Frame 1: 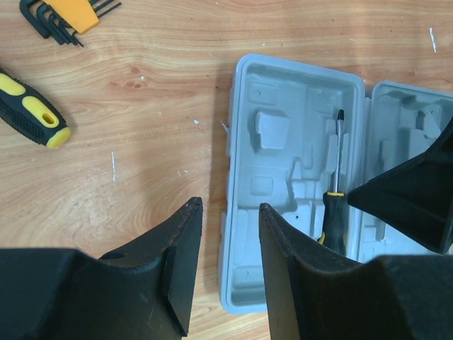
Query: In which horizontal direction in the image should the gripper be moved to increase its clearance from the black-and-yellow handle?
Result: right
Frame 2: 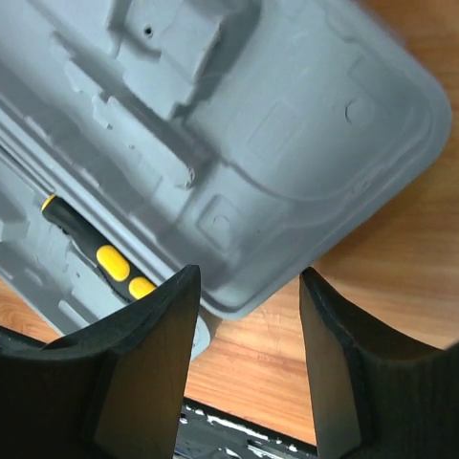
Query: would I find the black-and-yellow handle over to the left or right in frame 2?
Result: left
